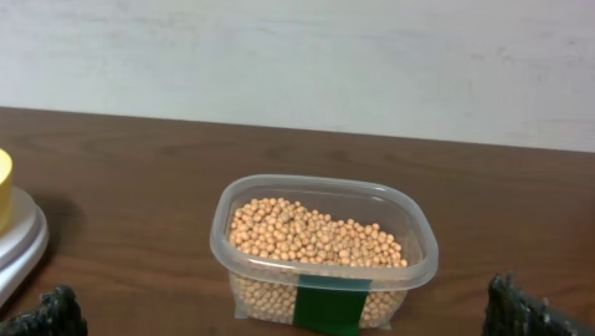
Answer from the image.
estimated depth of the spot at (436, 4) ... 530 millimeters
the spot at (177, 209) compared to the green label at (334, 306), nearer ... the green label at (334, 306)
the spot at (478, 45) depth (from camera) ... 556 millimeters
